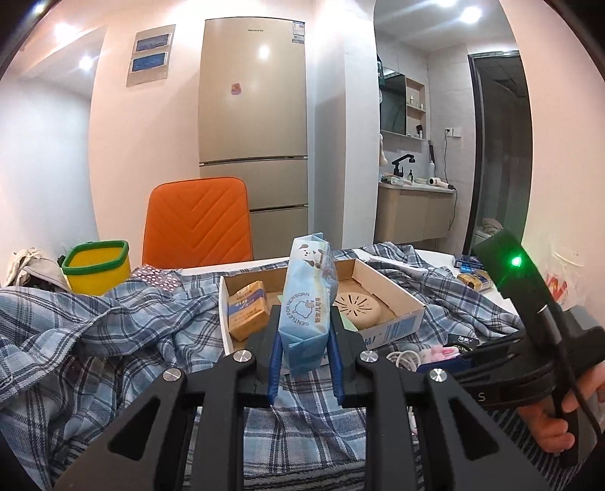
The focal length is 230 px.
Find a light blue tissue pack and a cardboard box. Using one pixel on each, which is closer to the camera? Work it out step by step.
Light blue tissue pack: pixel (312, 282), depth ≈ 11.3 cm
Cardboard box: pixel (393, 302), depth ≈ 32.1 cm
Compare the depths: 11.3 < 32.1
Closer to the camera: light blue tissue pack
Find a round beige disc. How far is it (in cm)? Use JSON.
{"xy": [360, 307], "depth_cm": 31.3}
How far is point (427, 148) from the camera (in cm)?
185.3
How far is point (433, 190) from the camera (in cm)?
147.8
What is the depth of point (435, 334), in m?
0.263
